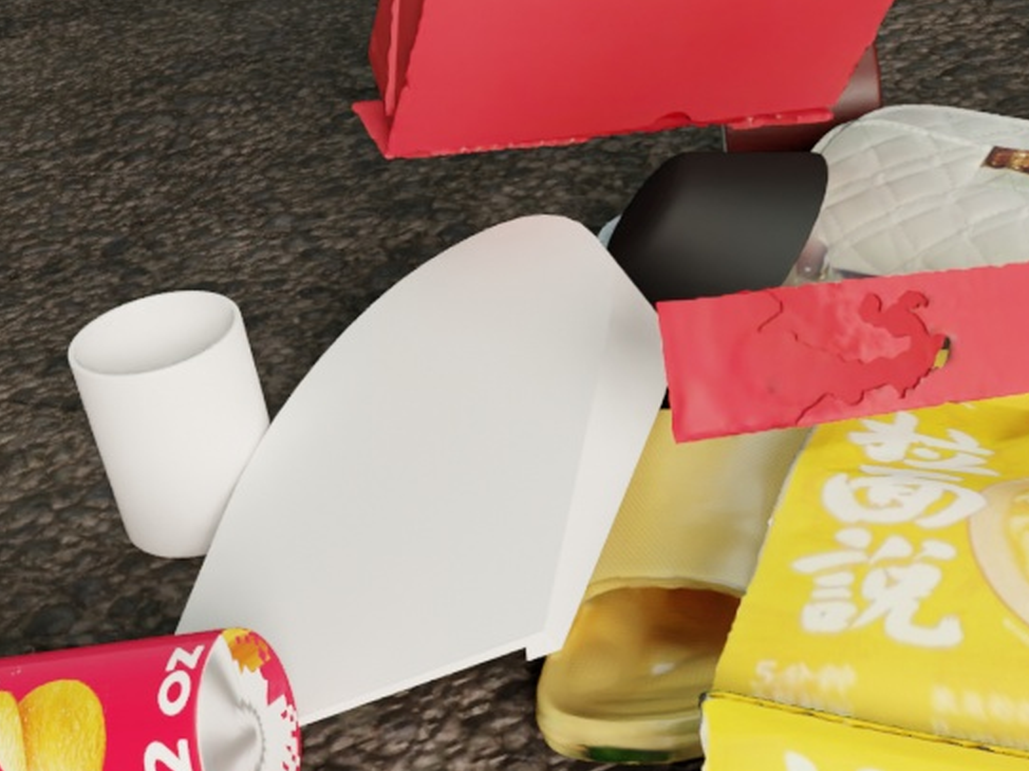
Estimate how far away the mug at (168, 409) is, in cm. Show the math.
Edges: (121, 305), (205, 554)
Physical size ≈ 11.6 cm
Size in pixels = √((205 - 121)² + (554 - 305)²) = 263 px
Focal length ≈ 1740 px
Depth = focal length · physical size / size in pixels = 1740 · 11.6 / 263 = 76.7 cm
